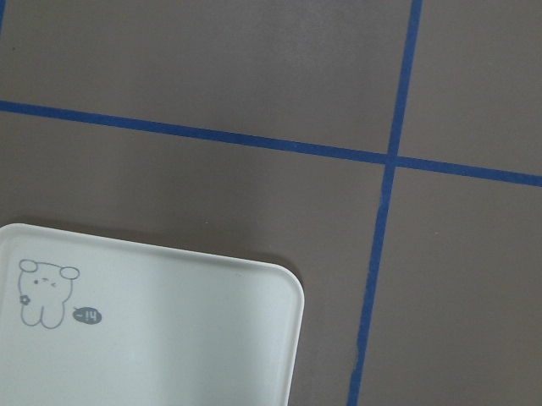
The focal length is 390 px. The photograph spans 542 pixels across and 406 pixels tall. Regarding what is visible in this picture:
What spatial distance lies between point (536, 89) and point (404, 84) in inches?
5.20

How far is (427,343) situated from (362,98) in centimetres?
25.0

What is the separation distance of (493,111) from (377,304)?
8.75 inches

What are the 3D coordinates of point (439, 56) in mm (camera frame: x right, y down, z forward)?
(166, -144, 385)

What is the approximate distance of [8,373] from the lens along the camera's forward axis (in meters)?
0.38

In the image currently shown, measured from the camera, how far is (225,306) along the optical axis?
37.9 cm

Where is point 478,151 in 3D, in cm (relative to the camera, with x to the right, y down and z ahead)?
(20.4, -4.9, 38.5)

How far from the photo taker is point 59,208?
380mm

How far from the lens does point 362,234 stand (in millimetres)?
383

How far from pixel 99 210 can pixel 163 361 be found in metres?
0.16

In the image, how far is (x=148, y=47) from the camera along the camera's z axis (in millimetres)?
382

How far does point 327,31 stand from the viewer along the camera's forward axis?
384mm

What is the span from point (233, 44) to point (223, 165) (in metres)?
0.12

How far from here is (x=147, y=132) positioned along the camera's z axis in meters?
0.38

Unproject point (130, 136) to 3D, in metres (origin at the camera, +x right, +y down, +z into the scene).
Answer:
(-0.137, -0.064, 0.382)

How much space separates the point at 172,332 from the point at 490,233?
327 millimetres

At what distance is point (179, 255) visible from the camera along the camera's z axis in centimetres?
37.8

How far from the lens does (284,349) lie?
379mm
